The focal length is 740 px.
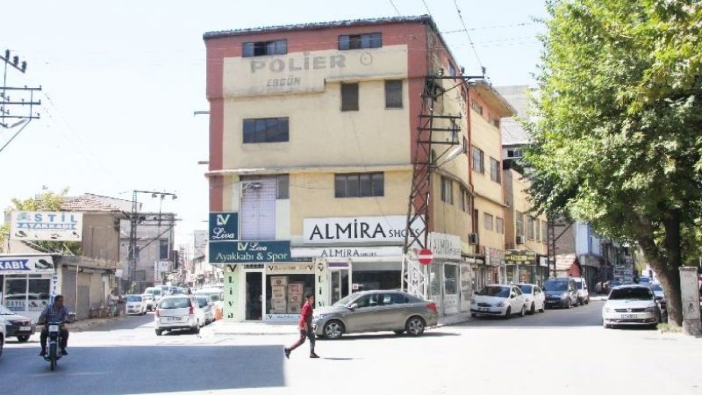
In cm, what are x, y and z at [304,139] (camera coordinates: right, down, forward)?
(-207, -259, 3300)

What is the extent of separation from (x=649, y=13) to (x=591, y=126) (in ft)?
42.7

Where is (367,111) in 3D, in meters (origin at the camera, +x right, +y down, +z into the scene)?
(0.74, -3.84, 32.78)

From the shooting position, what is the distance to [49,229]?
3956cm

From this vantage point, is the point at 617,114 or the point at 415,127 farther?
the point at 415,127

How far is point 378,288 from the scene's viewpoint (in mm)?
32188

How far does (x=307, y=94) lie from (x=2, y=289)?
17.5 meters

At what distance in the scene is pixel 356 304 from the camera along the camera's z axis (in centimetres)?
2356

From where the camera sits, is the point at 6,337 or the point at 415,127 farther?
the point at 415,127

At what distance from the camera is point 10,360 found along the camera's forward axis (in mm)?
19016

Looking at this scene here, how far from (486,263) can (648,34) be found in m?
33.7

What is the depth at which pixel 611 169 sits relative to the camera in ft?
72.1

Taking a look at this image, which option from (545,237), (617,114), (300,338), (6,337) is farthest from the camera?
(545,237)

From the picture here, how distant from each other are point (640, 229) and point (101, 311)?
3110 cm

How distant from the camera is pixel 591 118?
74.2 feet

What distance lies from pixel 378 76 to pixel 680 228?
1380cm

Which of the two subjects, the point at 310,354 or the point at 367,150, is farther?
the point at 367,150

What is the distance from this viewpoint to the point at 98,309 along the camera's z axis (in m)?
42.9

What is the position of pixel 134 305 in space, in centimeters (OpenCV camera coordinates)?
(-1444, 717, 4912)

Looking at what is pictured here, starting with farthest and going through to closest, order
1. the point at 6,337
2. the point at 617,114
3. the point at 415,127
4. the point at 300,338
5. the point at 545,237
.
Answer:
1. the point at 545,237
2. the point at 415,127
3. the point at 6,337
4. the point at 617,114
5. the point at 300,338

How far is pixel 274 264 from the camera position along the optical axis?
3266 cm

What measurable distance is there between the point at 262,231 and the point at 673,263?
55.7ft

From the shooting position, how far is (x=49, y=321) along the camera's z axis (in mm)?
16953
